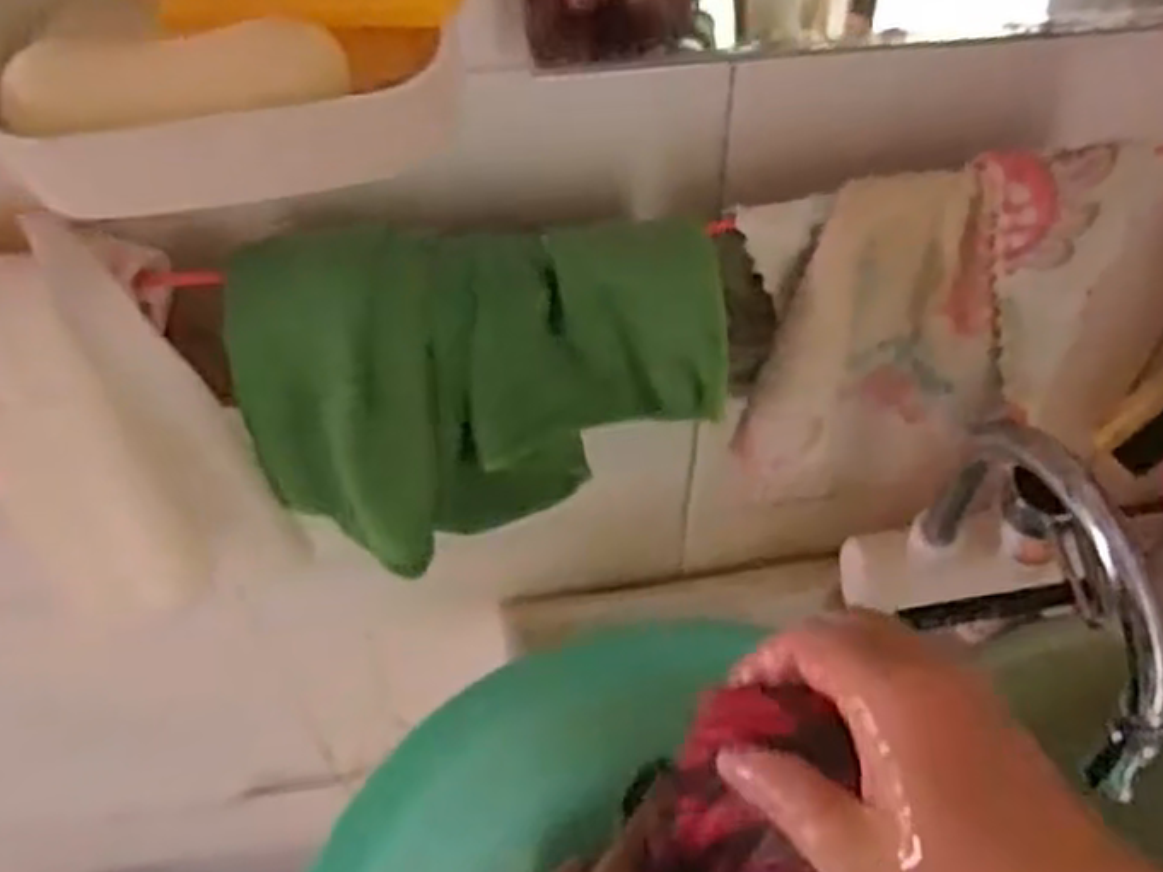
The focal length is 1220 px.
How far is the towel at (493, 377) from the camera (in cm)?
46.2
